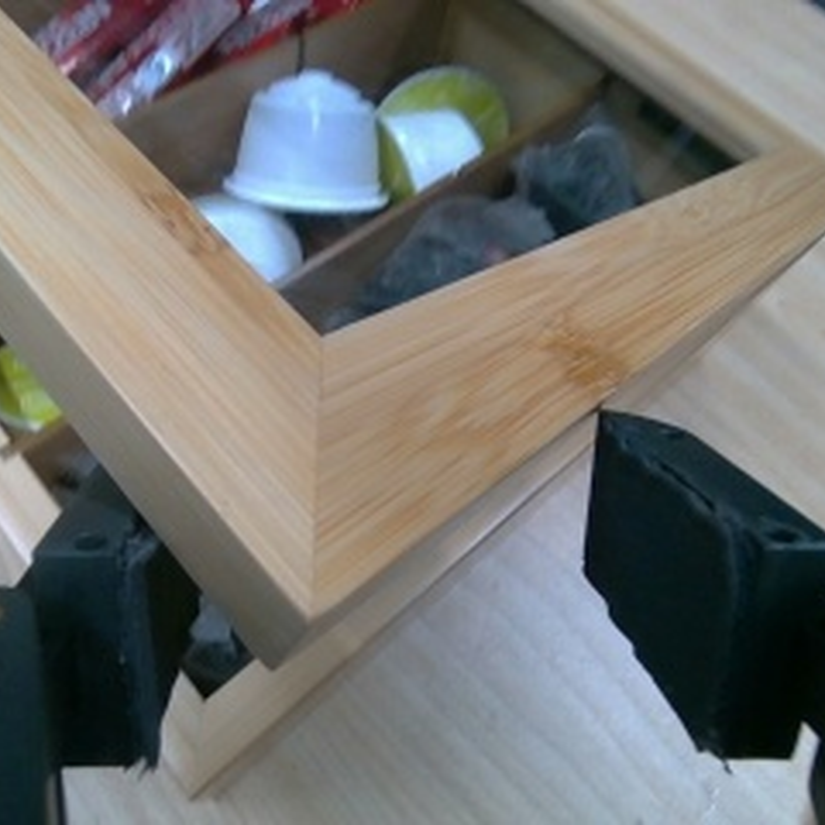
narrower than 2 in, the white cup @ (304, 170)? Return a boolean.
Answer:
True
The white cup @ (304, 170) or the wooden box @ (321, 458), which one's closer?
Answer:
The wooden box.
